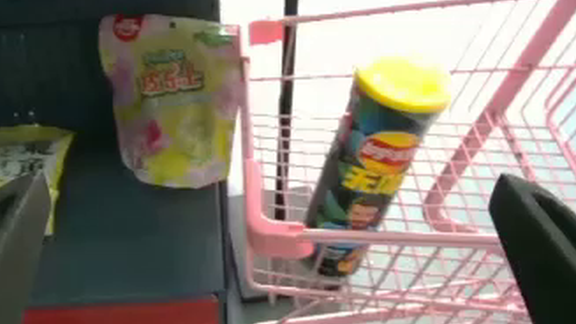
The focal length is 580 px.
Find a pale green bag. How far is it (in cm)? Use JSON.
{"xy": [173, 95], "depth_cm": 67.4}
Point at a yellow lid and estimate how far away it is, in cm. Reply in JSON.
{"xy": [404, 83], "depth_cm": 38.9}
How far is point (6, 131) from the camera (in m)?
0.790
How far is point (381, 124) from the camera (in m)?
0.397
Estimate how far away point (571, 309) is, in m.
0.091
